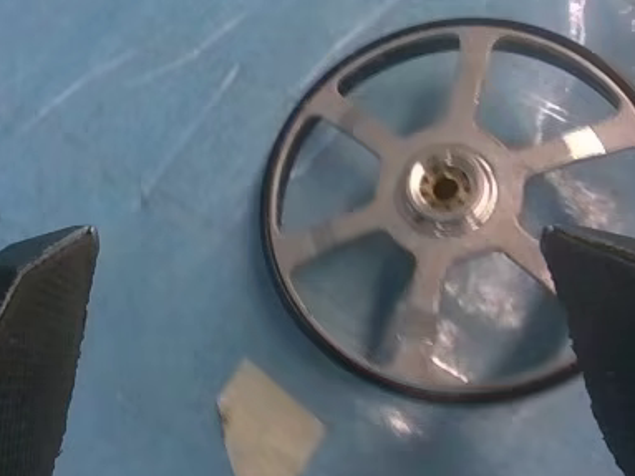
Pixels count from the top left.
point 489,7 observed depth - 0.169 m
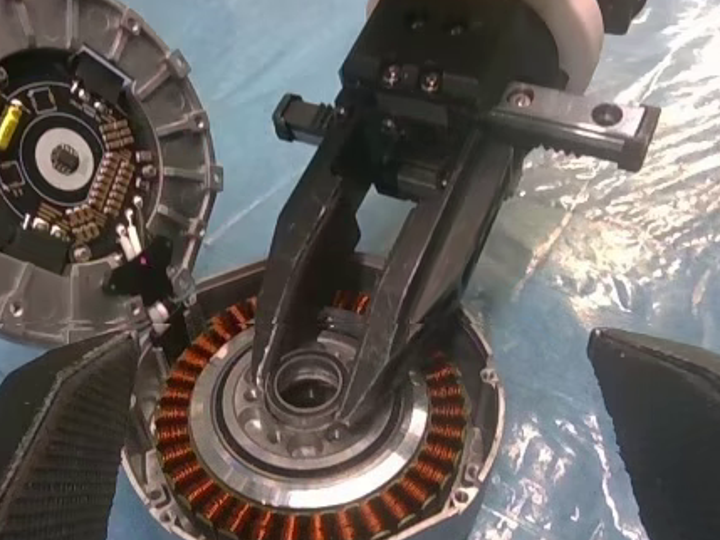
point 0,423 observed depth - 0.066 m
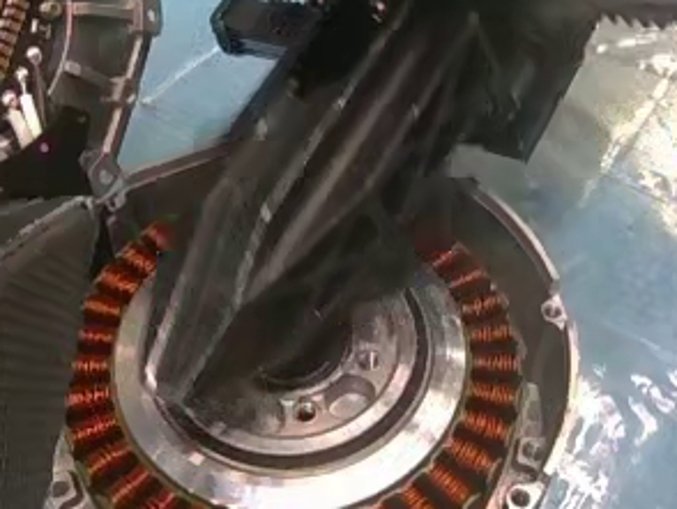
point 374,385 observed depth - 0.155 m
